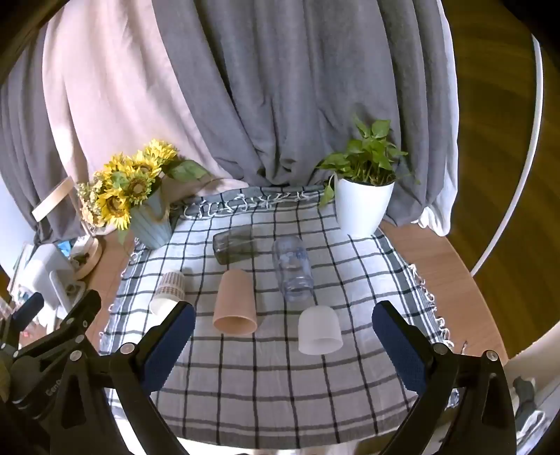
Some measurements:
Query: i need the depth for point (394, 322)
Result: roughly 8.1 cm
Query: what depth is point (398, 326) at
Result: roughly 7.8 cm
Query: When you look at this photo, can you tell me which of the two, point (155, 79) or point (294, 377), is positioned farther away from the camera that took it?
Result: point (155, 79)
